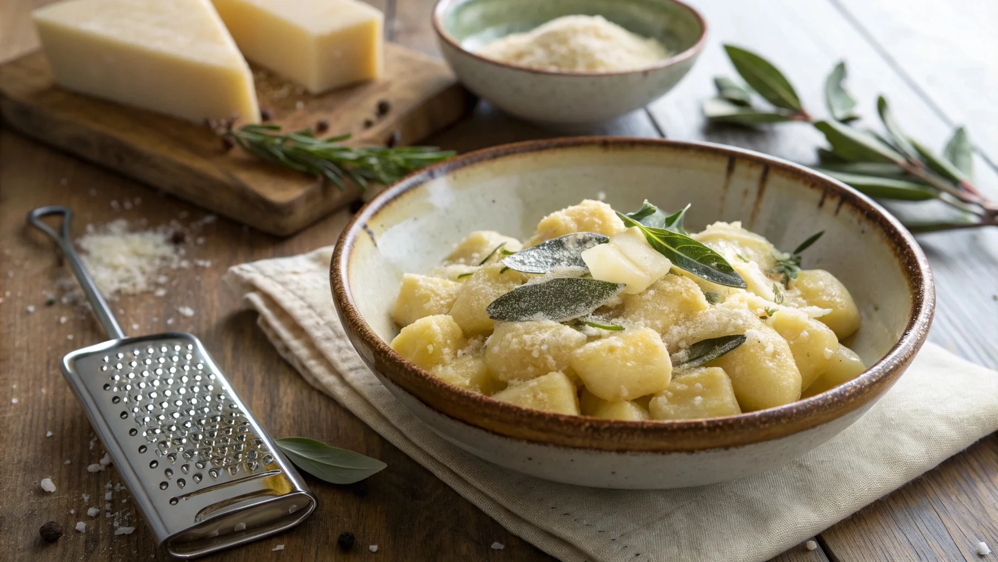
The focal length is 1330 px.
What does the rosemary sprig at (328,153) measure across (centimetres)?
Around 2.1 centimeters
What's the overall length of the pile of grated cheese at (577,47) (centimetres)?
Around 10.3 centimeters
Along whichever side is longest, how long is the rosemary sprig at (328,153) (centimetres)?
Around 12.3 centimeters
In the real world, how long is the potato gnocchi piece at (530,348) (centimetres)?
Around 3.5 centimeters
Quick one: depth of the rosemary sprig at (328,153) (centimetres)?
Around 66.1 centimeters
